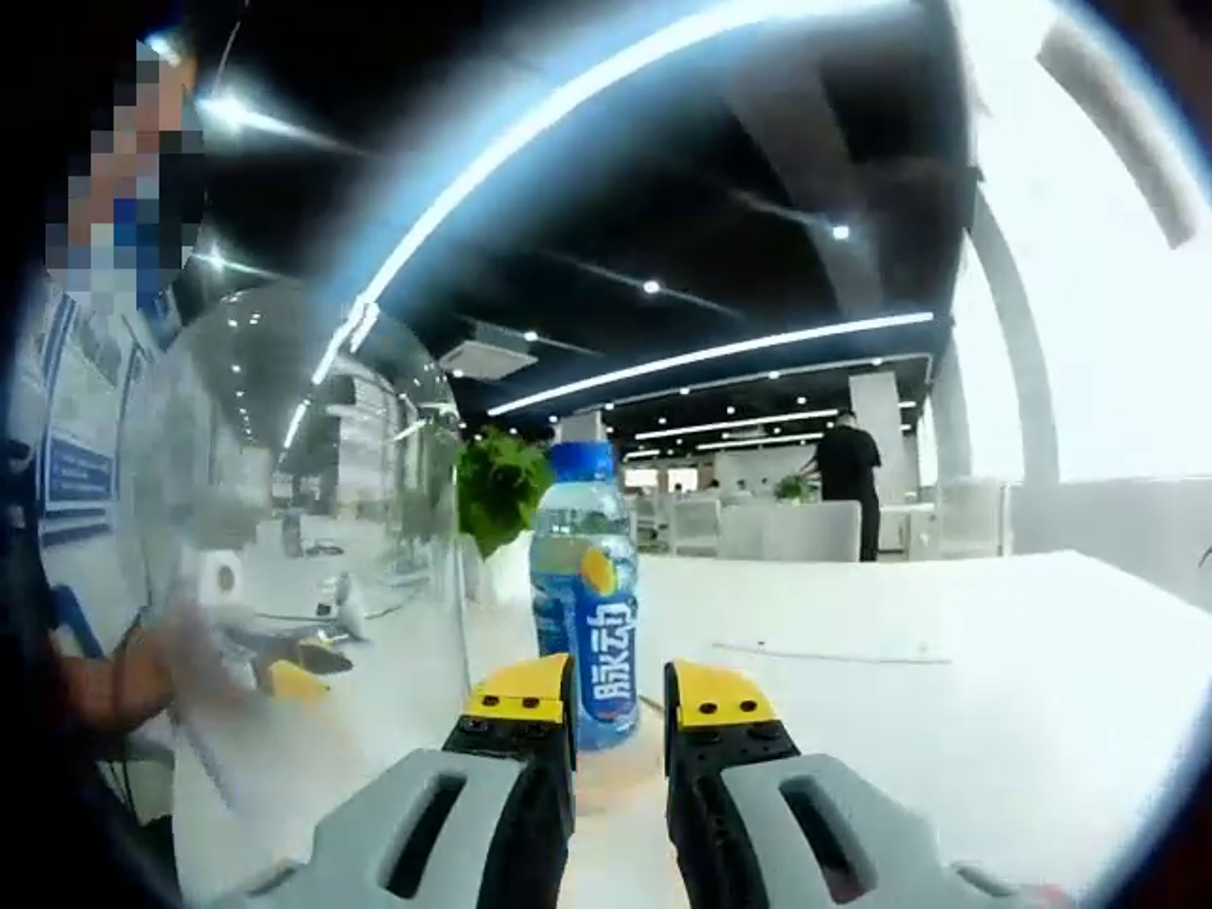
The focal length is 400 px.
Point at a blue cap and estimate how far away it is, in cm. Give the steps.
Position in the image: (578, 463)
Edge pixels: (552, 462), (614, 462)
Apparent size = 614 - 552 = 62 px
True size ~ 4.0 cm
Depth = focal length * true size / apparent size = 400 * 4.0 / 62 = 25.8 cm
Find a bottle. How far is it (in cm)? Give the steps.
Position in the image: (582, 550)
Edge pixels: (533, 597), (633, 594)
Apparent size = sqrt((633 - 533)**2 + (597 - 594)**2) = 100 px
True size ~ 6.2 cm
Depth = focal length * true size / apparent size = 400 * 6.2 / 100 = 24.8 cm
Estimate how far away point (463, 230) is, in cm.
241.3
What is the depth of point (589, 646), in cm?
22.5
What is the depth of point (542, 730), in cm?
6.9
